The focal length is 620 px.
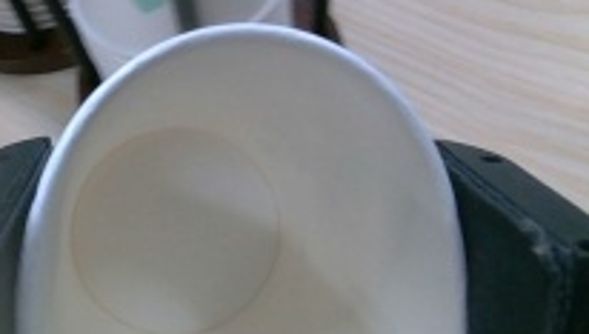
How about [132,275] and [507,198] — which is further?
[132,275]

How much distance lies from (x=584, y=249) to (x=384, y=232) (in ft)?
0.097

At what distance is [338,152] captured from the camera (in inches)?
3.85

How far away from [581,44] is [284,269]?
184 millimetres

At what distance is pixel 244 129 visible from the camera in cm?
10.3

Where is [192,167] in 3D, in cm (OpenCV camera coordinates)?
(-1.9, 0.0, 11.4)

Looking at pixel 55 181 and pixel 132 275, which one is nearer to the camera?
pixel 55 181

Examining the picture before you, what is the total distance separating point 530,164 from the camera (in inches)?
9.03

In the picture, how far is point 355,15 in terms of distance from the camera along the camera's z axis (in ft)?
0.876

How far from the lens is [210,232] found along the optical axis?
119 mm

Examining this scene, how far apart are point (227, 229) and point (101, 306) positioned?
0.095ft

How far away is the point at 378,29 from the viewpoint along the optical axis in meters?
0.262

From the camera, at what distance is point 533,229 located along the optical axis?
78 mm

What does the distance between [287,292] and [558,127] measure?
154 mm

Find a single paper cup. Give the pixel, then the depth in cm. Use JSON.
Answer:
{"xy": [241, 272], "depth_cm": 12.3}

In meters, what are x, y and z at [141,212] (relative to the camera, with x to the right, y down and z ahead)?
(-0.029, 0.009, 0.115)

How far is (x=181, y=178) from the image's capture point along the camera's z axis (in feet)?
0.377

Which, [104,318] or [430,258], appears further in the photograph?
[104,318]
